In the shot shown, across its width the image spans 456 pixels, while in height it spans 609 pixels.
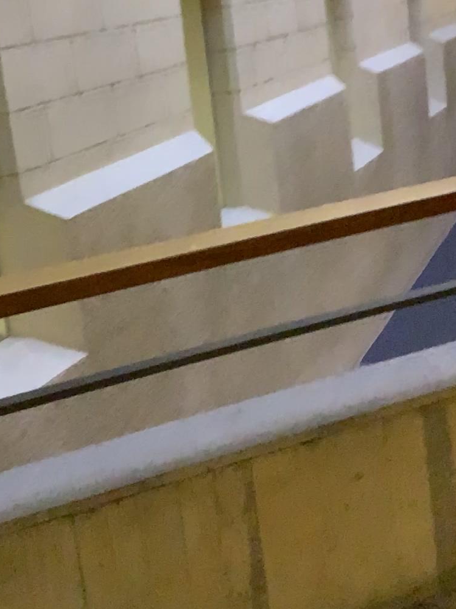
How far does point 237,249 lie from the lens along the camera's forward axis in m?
2.01

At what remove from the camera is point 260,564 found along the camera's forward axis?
7.15 ft

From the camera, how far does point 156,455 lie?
2123 millimetres

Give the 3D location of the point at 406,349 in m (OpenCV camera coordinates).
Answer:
(0.43, 0.11, 2.42)

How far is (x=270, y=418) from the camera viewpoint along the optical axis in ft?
7.33

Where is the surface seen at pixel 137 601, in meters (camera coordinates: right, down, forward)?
(-0.19, 0.60, 2.08)

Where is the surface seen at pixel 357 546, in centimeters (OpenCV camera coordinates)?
(29, 53, 228)

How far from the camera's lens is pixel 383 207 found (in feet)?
7.12

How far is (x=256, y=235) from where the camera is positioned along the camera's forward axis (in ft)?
6.68

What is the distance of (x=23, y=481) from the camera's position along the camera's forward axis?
2.06m

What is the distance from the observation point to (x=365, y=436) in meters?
2.22

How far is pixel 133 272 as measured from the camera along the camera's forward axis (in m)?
1.96
